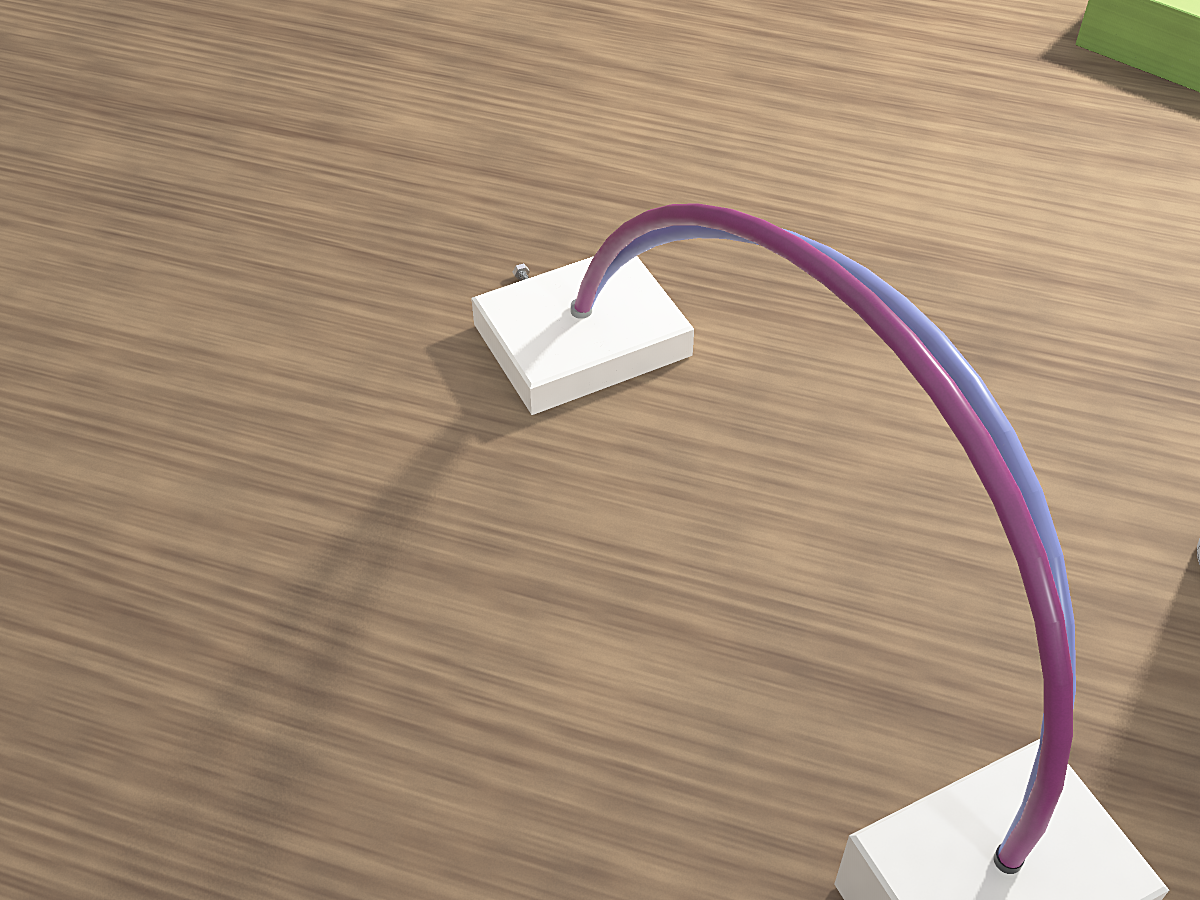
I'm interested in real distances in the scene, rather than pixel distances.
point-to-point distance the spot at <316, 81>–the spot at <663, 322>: 39.4 centimeters
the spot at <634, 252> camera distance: 77.0 centimeters
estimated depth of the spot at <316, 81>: 105.6 centimeters
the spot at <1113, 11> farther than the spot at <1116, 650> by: 32.6 centimeters
